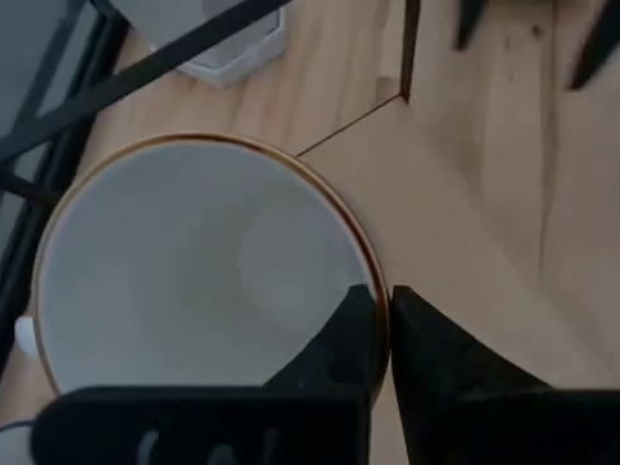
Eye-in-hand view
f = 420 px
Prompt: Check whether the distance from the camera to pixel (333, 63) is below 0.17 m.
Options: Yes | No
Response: No

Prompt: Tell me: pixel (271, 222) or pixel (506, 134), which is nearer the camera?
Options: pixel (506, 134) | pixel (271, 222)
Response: pixel (271, 222)

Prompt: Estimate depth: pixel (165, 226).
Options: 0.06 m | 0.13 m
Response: 0.13 m

